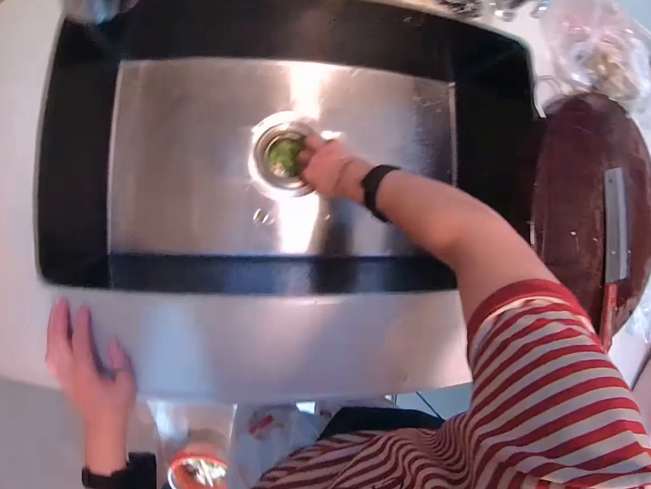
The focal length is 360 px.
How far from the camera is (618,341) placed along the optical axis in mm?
559

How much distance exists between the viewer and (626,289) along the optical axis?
440mm

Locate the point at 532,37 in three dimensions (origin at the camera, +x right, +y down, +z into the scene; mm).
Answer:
(302, -292, 398)

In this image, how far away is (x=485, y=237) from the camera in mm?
269

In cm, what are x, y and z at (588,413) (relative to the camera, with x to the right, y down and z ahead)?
(13.2, 8.5, 13.1)

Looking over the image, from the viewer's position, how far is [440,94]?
1.978 ft

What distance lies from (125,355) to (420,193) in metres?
0.348

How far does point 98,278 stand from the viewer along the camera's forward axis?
499 millimetres

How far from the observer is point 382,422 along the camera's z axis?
0.412m

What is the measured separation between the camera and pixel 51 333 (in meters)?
0.296

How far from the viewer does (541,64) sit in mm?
409

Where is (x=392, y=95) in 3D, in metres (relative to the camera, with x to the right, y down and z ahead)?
(0.121, -0.261, 0.597)

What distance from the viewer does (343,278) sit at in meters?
0.809
